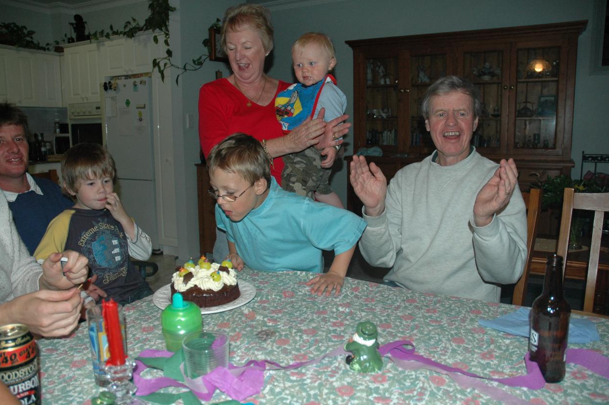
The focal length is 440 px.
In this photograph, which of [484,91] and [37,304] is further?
[484,91]

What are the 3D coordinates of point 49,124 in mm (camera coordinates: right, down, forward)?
(-3622, -1101, 6215)

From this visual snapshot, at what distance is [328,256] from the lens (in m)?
4.54

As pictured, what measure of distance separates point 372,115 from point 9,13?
4.91 m

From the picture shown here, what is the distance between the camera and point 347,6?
5.13 meters

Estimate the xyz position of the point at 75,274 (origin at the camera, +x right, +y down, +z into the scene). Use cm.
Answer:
(-56, 17, 107)

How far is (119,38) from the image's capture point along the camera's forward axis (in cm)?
487

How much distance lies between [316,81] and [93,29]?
5265 millimetres

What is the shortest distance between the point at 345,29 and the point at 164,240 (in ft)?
10.6

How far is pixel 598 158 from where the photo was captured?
4.31 metres

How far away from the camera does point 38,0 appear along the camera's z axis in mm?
5820

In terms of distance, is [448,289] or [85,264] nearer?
[85,264]

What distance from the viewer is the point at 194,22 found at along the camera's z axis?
13.7 feet

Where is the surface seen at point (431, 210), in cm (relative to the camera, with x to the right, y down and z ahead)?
(48, 3, 165)

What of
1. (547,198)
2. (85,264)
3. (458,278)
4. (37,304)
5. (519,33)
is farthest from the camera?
(519,33)

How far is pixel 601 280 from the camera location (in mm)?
2258

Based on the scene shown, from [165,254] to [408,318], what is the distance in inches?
165

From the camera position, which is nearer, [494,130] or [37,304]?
[37,304]

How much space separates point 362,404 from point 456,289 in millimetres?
903

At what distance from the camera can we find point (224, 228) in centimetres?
183

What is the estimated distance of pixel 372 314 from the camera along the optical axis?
1.16 m

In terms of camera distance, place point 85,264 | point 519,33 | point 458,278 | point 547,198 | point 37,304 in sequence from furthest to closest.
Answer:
point 519,33 > point 547,198 > point 458,278 > point 85,264 > point 37,304

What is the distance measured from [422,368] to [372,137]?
4318mm
